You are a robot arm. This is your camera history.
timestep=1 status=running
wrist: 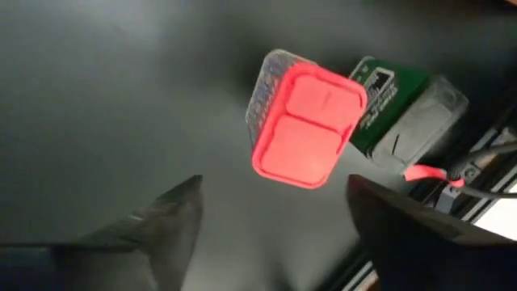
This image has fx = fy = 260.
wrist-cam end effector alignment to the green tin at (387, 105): right: 0.07 metres / up: 0.02 metres
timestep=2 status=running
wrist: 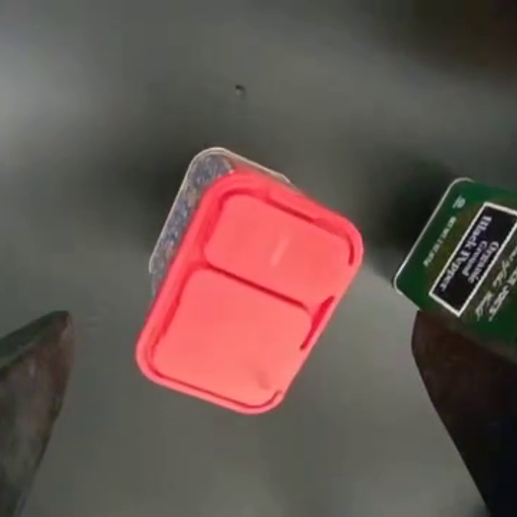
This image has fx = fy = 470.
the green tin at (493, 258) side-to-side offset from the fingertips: right: 0.09 metres
